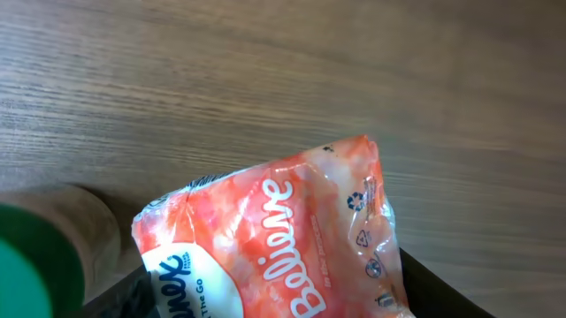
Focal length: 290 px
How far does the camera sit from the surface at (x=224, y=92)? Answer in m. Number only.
0.181

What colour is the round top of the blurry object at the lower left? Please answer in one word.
Green

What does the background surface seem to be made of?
Wood, or a wood-look material

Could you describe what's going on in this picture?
A shiny packet with printed lettering and small symbols is in the foreground, with dark shapes beside it that look like gripper fingers. A blurry round object sits at the lower left, and a wood-grained surface fills the background.

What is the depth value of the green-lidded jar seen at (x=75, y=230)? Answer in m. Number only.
0.111

